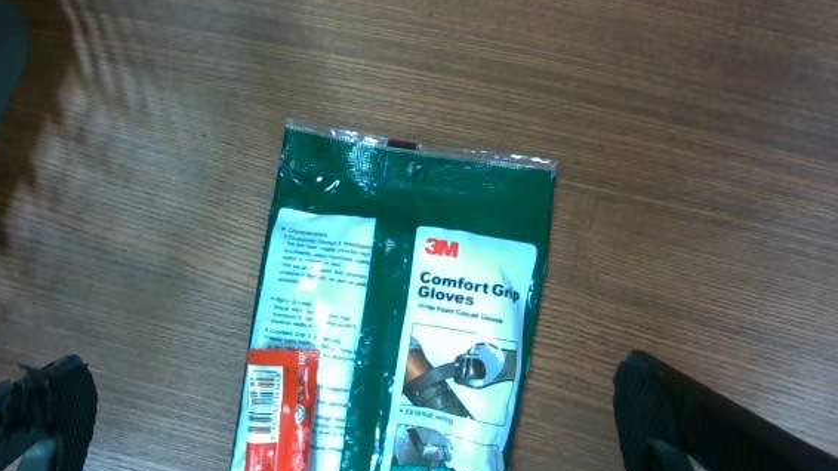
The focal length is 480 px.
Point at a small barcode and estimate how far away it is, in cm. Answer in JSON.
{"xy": [264, 375], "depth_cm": 21.6}
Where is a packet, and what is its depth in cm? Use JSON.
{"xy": [404, 258], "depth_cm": 23.4}
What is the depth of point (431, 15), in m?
0.268
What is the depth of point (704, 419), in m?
0.072
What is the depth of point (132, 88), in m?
0.266
